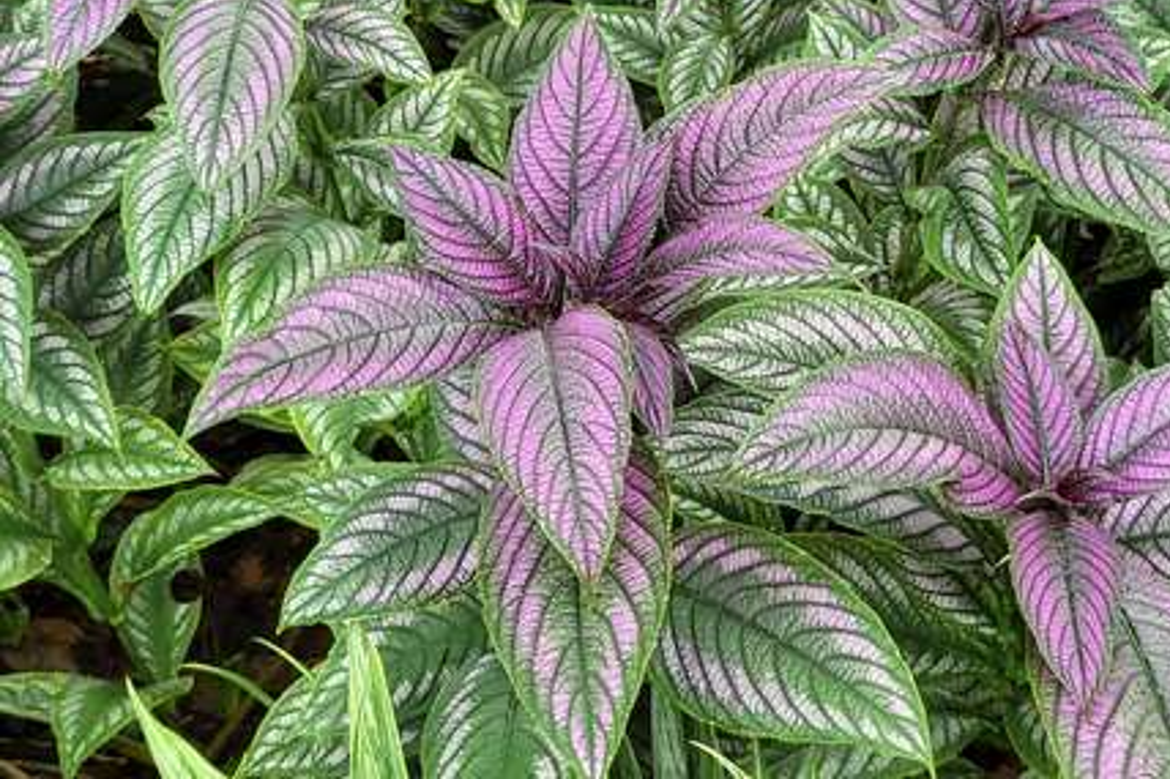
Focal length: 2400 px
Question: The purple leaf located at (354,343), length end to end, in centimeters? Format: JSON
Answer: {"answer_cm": 13.2}

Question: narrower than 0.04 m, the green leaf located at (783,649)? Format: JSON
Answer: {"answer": false}

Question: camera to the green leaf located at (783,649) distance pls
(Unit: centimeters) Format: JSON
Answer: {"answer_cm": 103.5}

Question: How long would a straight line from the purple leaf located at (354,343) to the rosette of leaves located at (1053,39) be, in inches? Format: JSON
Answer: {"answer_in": 15.6}

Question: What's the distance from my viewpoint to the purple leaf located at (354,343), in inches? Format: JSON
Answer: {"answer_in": 38.4}

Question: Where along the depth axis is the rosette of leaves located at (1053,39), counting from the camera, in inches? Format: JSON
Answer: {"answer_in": 45.9}

